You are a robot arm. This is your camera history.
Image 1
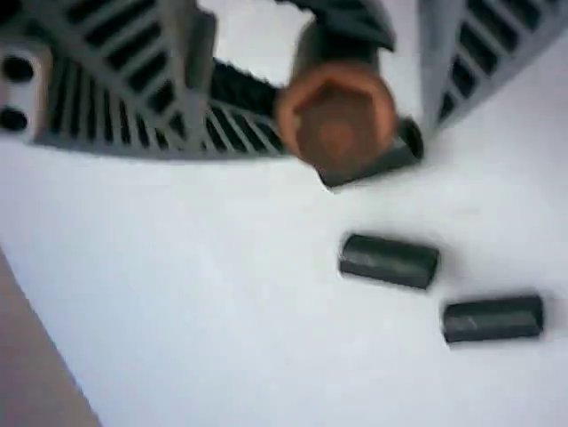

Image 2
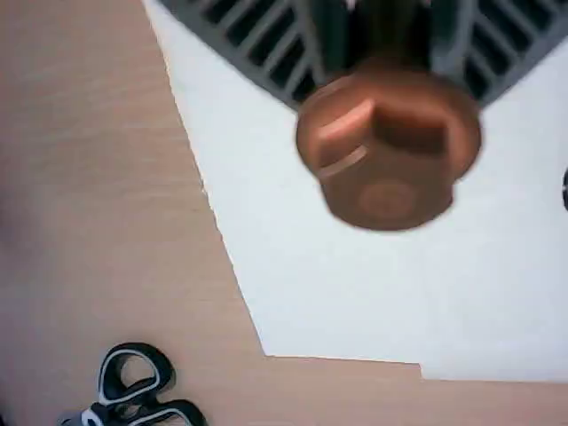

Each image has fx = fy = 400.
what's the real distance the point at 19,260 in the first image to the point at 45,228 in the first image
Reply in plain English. The estimated distance from the point at 45,228 in the first image to the point at 19,260 in the first image is 0.9 inches.
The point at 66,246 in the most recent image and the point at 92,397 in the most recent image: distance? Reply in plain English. The point at 92,397 in the most recent image lies at a distance from the point at 66,246 in the most recent image of about 3.8 inches.
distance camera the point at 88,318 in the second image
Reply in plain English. The point at 88,318 in the second image lies at roughly 10.4 inches from the camera.
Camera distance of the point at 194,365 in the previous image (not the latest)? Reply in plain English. The distance between the lens and the point at 194,365 in the previous image (not the latest) is 10.0 inches.
